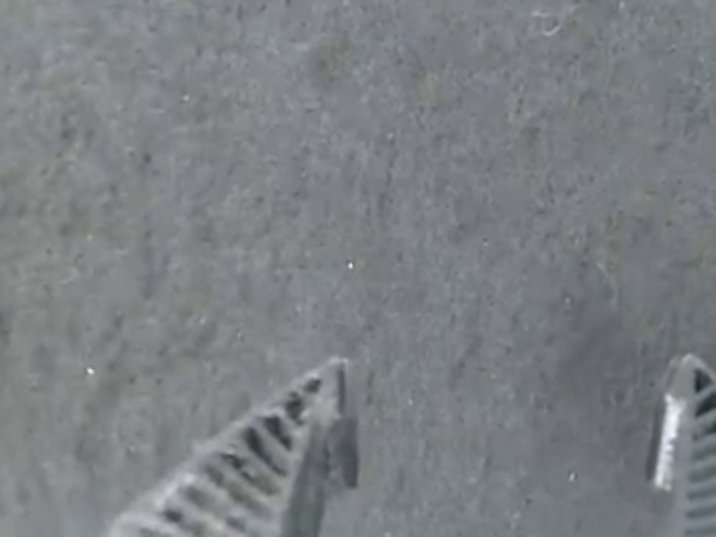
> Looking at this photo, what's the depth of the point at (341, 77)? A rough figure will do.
187 mm
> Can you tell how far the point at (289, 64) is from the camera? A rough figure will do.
190 mm
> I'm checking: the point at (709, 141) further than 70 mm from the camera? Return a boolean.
true
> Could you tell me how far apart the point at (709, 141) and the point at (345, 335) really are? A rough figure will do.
82 mm
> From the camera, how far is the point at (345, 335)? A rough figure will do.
176 mm
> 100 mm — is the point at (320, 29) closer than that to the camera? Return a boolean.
false
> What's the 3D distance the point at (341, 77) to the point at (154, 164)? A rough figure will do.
44 mm
